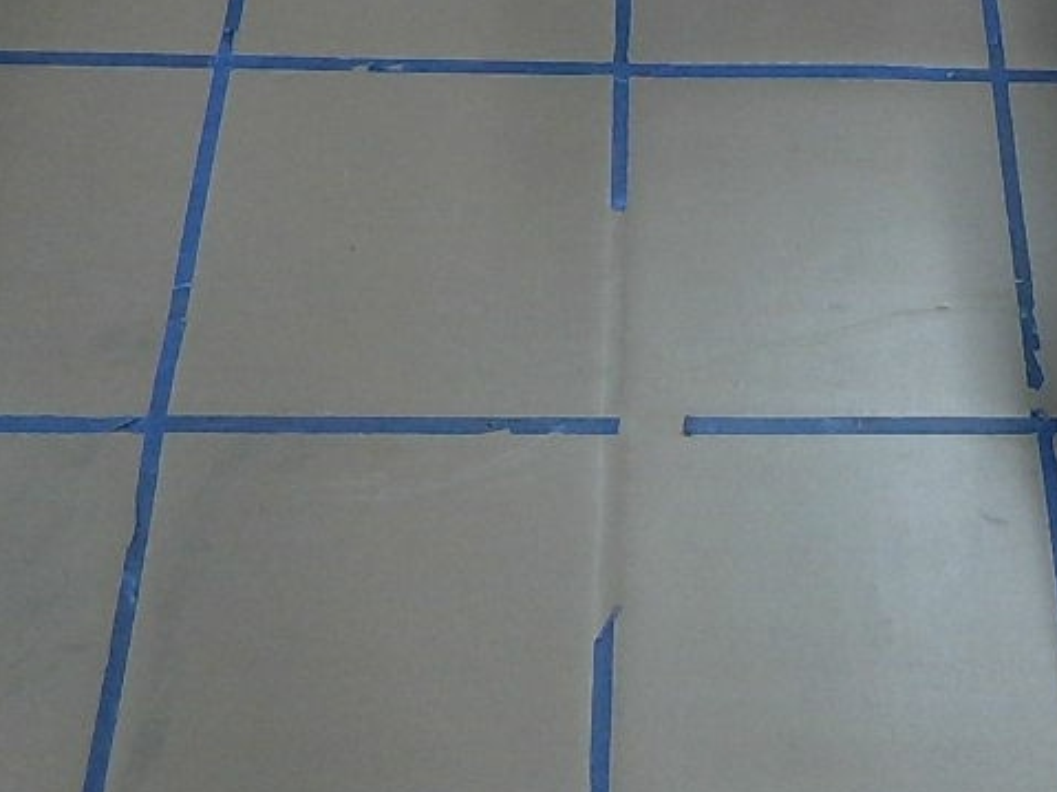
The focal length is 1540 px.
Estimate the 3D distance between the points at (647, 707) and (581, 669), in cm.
3.9
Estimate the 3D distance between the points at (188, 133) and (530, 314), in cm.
24.7
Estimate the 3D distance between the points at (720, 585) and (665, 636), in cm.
3.9
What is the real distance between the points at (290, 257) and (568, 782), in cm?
34.1
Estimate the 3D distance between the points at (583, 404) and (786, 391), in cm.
11.4
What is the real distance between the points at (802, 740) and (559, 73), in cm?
42.7
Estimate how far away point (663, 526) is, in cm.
82.9
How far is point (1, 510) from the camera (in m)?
0.810
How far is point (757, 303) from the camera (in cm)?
89.4
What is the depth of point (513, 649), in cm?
78.9
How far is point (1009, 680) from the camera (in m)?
0.795
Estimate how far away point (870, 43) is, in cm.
99.1
